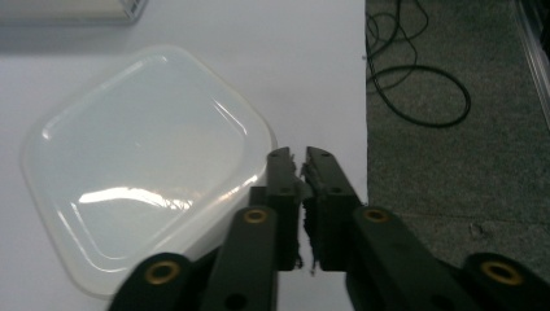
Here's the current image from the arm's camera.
Question: how far away is the white lidded container @ column 143, row 161 from the camera in this shot
Use inches. Number only.
Answer: 7.9

Question: What's the distance between the white lidded container @ column 143, row 161 and the surface at column 47, row 266? Use inches. Number only.
Answer: 4.0

Question: Let me know whether the surface at column 538, row 176 is farther from the camera than 20 inches. Answer yes or no.
Answer: yes

